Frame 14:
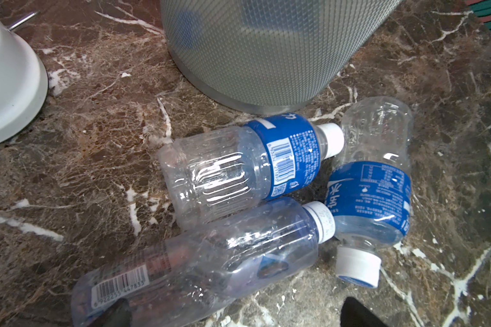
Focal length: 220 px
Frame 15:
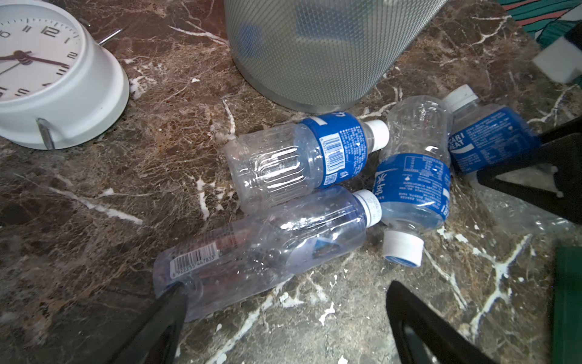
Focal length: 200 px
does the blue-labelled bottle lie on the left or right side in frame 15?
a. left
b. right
b
